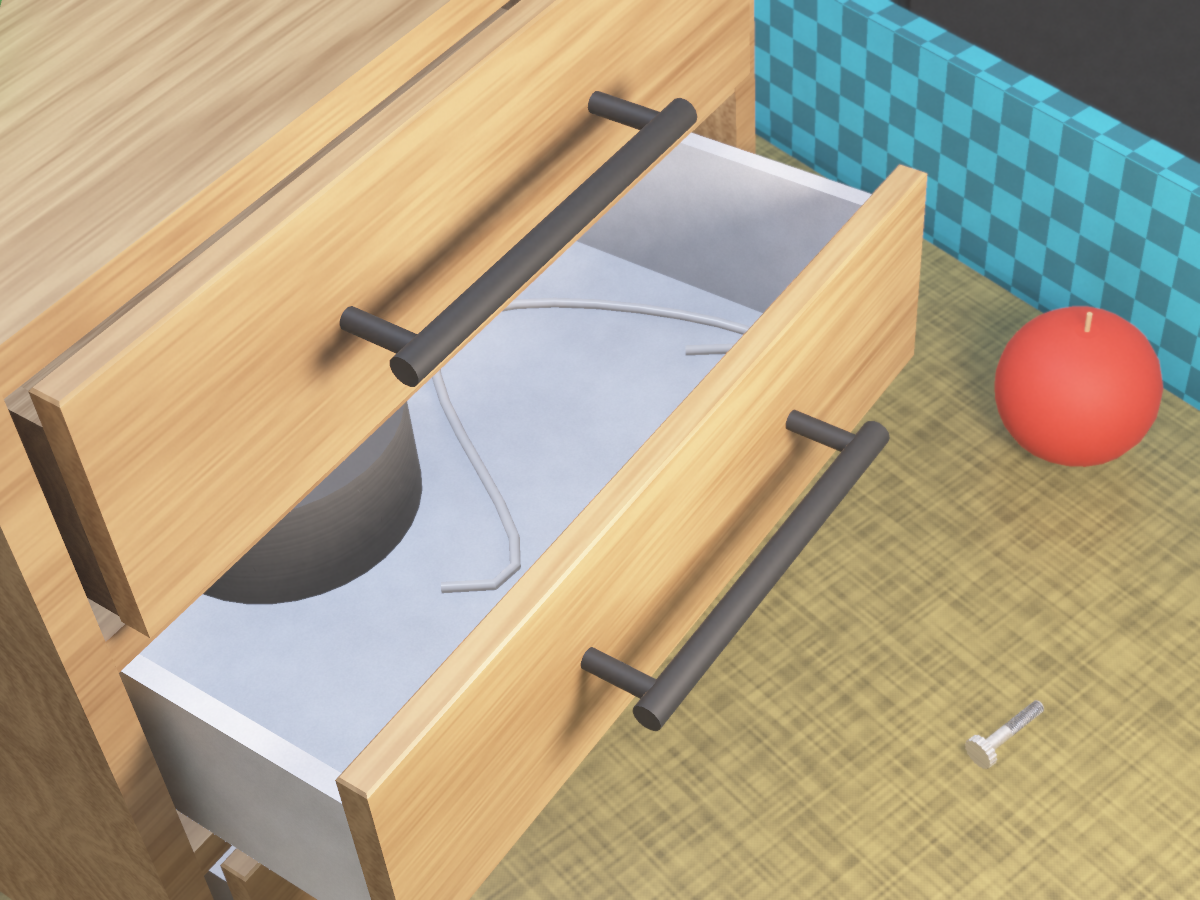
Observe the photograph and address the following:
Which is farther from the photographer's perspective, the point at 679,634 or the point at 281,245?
the point at 679,634

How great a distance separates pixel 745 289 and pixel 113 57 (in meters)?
0.315

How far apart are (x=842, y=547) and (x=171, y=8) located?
42.5cm

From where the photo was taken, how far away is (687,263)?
0.780 metres

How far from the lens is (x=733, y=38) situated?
68.1cm

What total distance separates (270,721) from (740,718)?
0.759ft

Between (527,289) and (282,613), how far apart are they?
20.0 cm

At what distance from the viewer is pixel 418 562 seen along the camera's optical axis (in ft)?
2.244

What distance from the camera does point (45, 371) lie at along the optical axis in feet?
1.985

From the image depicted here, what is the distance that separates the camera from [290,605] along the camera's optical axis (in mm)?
673

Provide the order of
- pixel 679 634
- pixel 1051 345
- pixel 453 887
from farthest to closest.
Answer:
pixel 1051 345 > pixel 679 634 > pixel 453 887

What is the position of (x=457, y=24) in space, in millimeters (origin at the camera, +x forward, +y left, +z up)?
(554, 44, 131)

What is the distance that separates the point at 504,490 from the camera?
27.86 inches

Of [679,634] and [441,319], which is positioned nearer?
[441,319]

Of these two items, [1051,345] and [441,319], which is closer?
[441,319]

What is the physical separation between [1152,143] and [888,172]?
0.603 ft

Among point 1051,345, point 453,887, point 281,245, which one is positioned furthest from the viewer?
point 1051,345

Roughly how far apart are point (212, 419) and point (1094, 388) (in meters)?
0.462

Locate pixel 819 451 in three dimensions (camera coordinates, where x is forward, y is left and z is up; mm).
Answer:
(697, -85, -1)

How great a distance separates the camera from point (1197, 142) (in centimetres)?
210.5

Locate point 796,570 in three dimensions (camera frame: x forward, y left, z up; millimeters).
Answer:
(839, -92, -56)

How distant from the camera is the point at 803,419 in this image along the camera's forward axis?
2.143ft

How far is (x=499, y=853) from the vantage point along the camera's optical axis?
1.926 feet
